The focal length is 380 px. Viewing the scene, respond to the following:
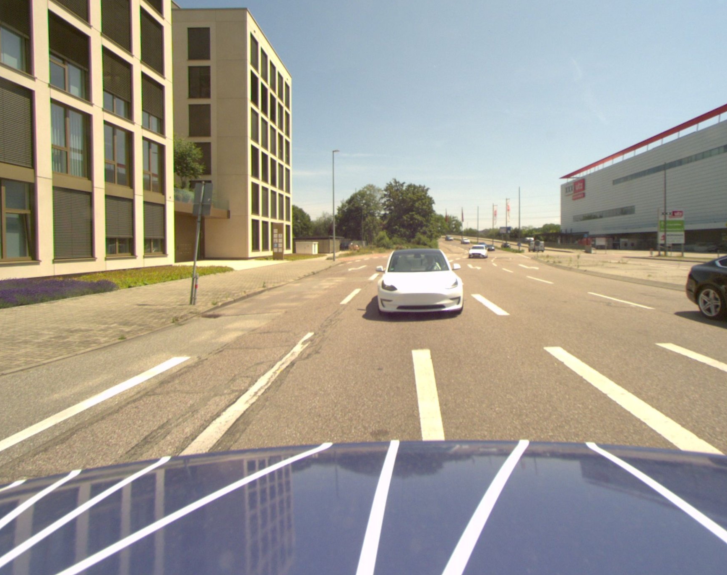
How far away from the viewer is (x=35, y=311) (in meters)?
11.1

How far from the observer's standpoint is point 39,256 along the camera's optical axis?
51.9 feet

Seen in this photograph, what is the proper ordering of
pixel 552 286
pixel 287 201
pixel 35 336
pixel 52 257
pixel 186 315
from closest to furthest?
pixel 35 336 → pixel 186 315 → pixel 552 286 → pixel 52 257 → pixel 287 201

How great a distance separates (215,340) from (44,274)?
1277 centimetres

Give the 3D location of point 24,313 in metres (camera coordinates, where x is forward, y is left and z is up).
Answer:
(10.67, 8.54, -0.59)

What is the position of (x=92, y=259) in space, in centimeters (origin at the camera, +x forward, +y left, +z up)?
(1847, 1218, 137)

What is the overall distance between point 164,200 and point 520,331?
2279 centimetres

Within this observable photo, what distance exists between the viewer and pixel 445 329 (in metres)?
7.48

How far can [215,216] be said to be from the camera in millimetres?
32973

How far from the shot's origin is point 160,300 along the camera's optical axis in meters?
12.9

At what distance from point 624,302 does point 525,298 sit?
99.8 inches

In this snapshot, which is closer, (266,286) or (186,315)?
(186,315)

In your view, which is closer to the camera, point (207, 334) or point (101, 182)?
point (207, 334)

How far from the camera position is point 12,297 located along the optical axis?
36.2 feet

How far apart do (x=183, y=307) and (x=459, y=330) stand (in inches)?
322

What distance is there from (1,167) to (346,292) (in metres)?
12.9

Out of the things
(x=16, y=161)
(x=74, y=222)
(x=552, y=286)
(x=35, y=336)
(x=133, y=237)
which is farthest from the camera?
(x=133, y=237)

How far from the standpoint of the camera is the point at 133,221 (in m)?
20.9

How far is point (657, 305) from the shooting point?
9.19 metres

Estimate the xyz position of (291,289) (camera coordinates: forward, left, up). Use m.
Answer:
(16.06, 2.85, -0.02)

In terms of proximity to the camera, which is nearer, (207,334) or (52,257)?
(207,334)

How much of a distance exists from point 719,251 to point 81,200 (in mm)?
86367

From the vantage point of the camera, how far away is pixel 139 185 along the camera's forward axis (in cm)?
2106
